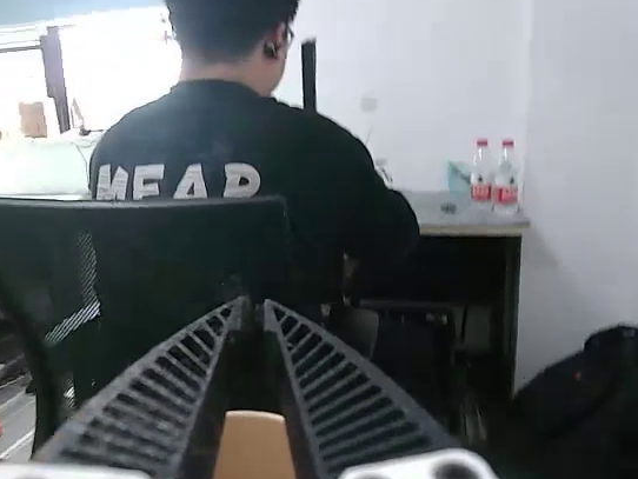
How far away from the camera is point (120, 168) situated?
0.68 metres

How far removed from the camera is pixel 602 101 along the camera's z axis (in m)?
1.23

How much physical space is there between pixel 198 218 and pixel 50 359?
0.29 metres

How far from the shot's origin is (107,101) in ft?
5.77

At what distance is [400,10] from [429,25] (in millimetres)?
93

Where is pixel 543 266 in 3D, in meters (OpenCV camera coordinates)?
(0.582, 0.069, 1.430)

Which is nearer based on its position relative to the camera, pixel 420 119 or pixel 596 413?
pixel 596 413

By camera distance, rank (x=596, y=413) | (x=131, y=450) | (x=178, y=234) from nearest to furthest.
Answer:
(x=131, y=450)
(x=178, y=234)
(x=596, y=413)

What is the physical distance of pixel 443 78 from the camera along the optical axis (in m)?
1.54

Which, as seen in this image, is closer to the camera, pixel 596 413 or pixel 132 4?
pixel 596 413

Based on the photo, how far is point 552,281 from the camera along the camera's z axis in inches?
55.62

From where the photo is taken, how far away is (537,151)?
141.9 centimetres

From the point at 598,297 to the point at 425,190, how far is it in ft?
1.80

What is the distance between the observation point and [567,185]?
4.404 ft

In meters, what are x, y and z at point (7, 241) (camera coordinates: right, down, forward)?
(-0.372, 0.003, 0.625)

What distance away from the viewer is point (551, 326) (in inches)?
56.43

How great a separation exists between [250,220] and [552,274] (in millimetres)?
1071

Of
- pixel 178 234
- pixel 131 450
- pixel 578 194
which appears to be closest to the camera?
pixel 131 450

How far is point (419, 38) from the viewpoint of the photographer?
153.5 centimetres

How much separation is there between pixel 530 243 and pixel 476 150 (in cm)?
30.5

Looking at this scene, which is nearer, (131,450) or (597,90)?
(131,450)

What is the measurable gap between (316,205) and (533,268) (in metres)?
0.98

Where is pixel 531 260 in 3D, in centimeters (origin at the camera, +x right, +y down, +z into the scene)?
(56.5, 5.6, 146.3)
